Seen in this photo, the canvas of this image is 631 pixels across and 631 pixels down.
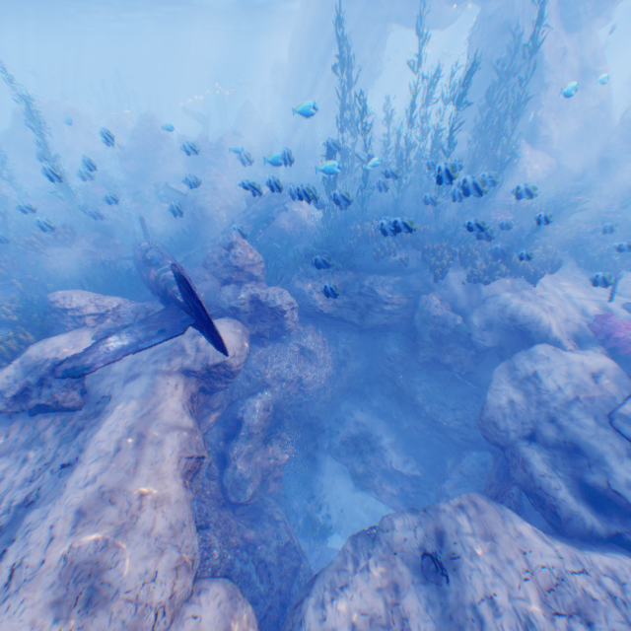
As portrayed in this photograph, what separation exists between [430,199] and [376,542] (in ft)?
32.8

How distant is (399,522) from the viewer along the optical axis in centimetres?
620

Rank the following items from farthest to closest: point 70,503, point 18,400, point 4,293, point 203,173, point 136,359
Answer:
point 203,173 > point 4,293 > point 136,359 > point 18,400 > point 70,503

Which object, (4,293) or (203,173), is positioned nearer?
(4,293)

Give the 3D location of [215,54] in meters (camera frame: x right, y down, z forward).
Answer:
(-17.70, -46.13, 55.81)

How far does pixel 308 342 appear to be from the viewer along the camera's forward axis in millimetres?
11570

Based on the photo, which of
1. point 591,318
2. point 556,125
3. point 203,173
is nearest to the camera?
point 591,318

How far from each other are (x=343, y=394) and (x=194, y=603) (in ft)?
30.5

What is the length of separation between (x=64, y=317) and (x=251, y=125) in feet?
104

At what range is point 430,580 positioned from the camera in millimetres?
5578

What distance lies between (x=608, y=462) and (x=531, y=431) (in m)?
1.45

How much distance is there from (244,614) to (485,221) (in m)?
15.1

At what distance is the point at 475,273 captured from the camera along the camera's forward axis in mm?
10609

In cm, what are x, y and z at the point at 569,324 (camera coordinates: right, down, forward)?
(749, 28, 931)

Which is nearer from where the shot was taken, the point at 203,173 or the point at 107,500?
the point at 107,500

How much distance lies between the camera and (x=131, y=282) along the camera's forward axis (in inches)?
469

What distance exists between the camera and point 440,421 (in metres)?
11.2

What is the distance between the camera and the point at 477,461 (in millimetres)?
10016

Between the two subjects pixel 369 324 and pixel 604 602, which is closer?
pixel 604 602

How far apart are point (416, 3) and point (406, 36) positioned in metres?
43.0

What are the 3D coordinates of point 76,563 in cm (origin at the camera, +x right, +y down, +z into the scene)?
(-339, 352, 447)

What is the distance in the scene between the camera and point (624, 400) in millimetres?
6703

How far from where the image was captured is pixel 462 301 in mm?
10961
